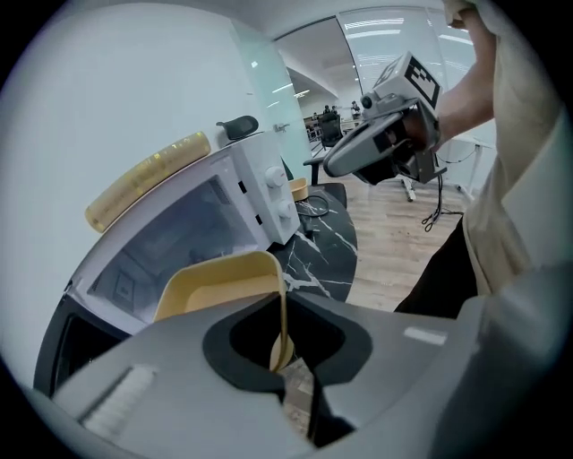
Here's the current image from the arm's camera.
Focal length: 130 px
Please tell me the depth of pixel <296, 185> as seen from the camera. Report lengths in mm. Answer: 526
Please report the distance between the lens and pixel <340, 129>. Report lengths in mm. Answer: 2581
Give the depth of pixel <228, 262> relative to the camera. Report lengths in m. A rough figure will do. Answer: 0.16
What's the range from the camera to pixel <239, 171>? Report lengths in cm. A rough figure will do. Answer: 22
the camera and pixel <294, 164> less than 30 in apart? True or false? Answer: False
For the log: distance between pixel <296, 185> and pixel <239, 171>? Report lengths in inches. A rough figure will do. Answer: 13
